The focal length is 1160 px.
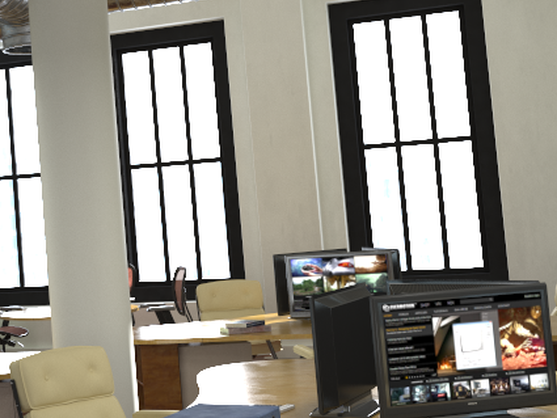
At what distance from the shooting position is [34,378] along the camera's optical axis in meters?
5.84

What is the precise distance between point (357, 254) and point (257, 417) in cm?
560

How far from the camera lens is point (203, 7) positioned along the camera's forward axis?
548 inches

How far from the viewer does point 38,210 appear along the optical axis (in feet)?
66.0

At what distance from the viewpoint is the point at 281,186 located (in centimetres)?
1358

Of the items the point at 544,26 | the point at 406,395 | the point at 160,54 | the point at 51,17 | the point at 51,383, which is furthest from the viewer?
the point at 160,54

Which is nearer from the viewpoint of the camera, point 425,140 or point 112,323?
point 112,323

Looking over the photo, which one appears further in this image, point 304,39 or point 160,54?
point 160,54

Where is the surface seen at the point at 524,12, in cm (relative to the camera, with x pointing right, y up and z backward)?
(250, 209, -1339)

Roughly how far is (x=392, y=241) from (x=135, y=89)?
5038mm

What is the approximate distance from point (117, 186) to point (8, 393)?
5.12ft

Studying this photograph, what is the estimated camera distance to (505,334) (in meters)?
5.30

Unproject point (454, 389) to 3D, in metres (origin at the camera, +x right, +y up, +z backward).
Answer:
(0.68, -0.73, -5.19)

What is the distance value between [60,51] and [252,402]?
8.78 feet

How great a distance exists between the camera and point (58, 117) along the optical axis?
732 centimetres

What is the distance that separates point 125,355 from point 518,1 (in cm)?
755

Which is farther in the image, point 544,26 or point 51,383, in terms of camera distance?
point 544,26

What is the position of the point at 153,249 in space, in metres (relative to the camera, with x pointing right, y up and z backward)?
(-2.12, -0.72, -20.57)

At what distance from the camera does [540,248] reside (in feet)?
44.0

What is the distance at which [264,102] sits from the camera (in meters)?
13.6

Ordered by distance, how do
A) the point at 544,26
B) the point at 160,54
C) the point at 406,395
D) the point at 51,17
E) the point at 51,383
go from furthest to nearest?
the point at 160,54 > the point at 544,26 > the point at 51,17 > the point at 51,383 > the point at 406,395

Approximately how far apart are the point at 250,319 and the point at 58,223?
11.1ft

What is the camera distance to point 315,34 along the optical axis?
13.7 m
